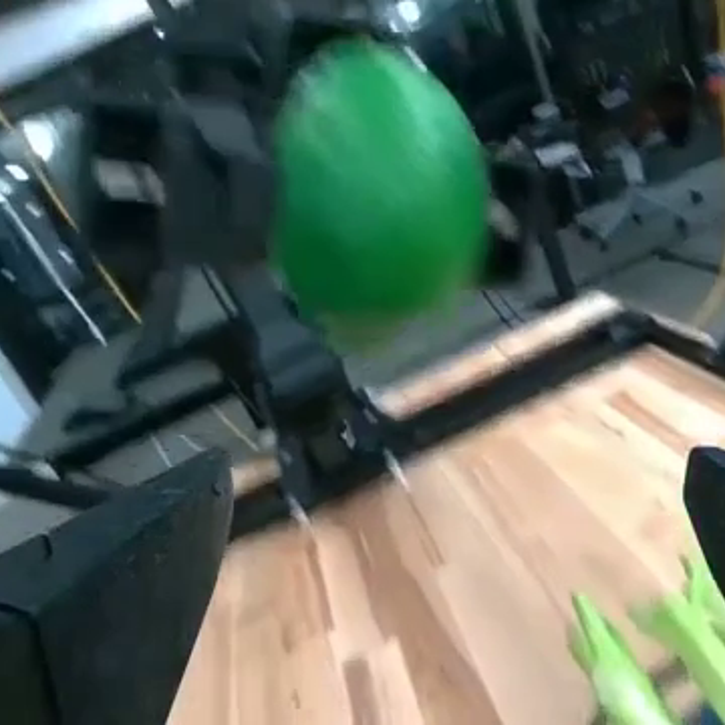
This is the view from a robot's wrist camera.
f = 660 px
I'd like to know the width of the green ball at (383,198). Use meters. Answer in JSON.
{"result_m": 0.06}

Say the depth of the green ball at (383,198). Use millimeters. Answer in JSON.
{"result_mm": 174}

